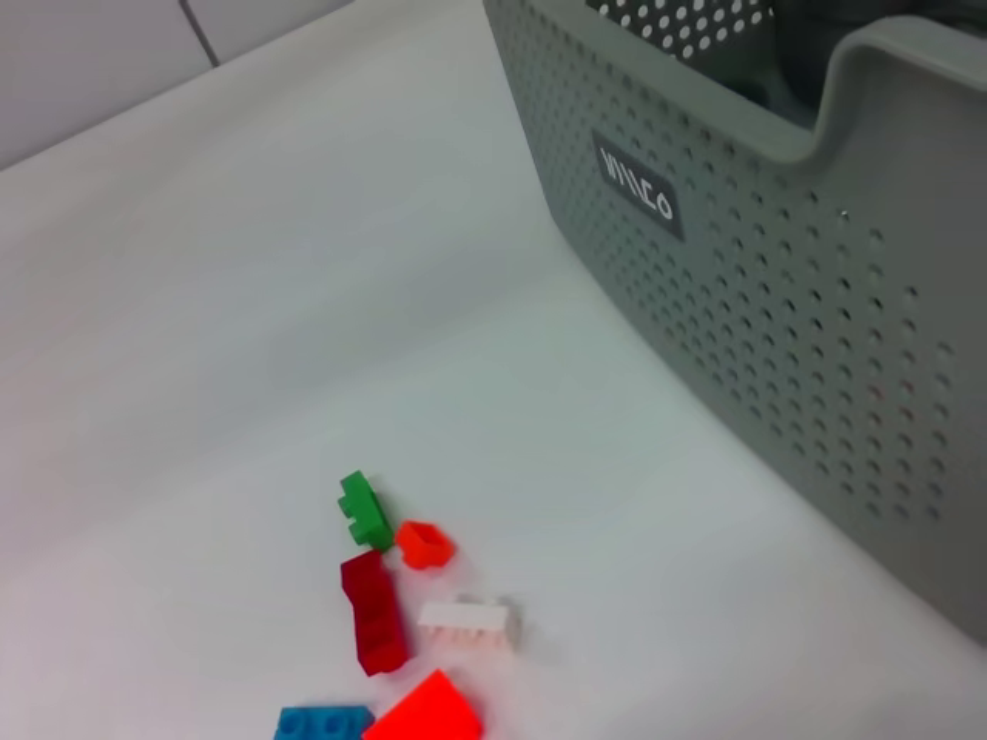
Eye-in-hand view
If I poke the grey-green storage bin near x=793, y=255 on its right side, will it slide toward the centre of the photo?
yes

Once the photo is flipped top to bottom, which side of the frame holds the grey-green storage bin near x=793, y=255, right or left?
right

